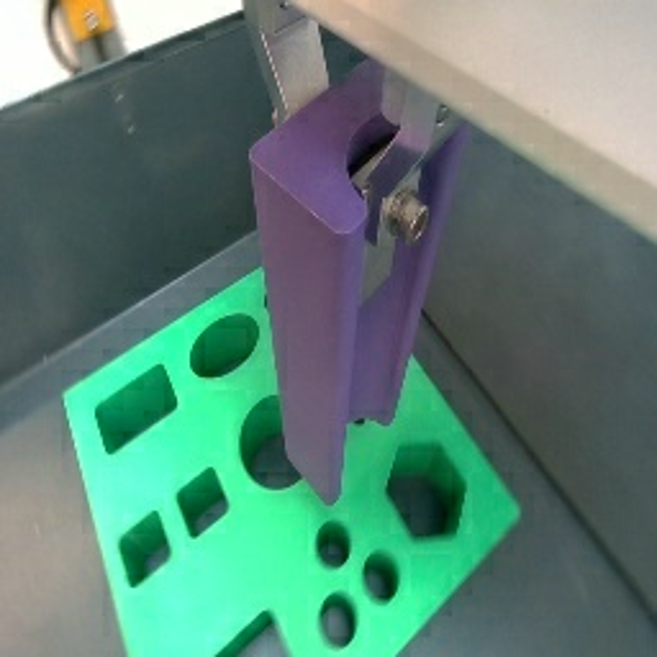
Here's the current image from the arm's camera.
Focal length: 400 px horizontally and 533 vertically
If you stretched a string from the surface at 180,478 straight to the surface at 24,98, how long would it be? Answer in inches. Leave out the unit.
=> 9.1
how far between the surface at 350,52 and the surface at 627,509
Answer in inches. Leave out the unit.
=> 14.7
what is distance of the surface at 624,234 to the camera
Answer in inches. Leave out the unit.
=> 11.1
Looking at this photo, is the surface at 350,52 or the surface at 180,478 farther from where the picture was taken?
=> surface at 350,52
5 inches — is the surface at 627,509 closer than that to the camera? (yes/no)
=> no
